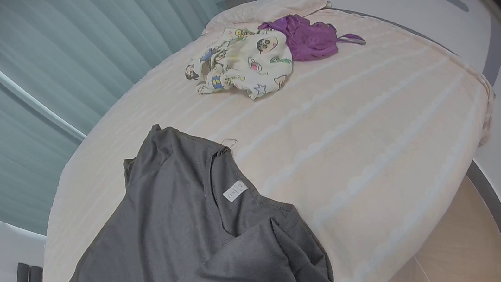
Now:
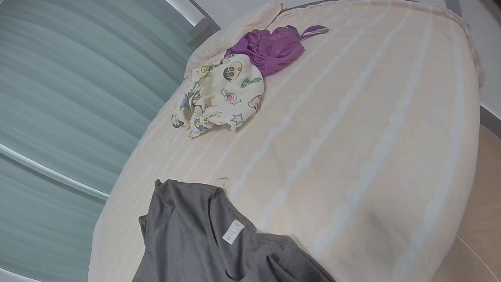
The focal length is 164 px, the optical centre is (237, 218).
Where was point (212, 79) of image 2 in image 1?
[244, 44]
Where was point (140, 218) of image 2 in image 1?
[125, 161]
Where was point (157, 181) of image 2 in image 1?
[156, 126]
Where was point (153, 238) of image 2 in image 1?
[138, 183]
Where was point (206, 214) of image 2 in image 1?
[207, 168]
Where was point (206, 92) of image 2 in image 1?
[232, 54]
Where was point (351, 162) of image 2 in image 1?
[356, 160]
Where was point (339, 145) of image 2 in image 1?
[349, 143]
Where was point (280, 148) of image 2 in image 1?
[296, 128]
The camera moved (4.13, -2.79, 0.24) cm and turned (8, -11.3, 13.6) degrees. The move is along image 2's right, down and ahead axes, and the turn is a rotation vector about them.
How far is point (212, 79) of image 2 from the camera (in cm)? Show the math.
In image 1: (244, 44)
Lens distortion: too large to triangulate
Estimated depth ≈ 30.4 cm
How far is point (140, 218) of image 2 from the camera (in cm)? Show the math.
In image 1: (125, 161)
Lens distortion: too large to triangulate
Estimated depth ≈ 39.6 cm
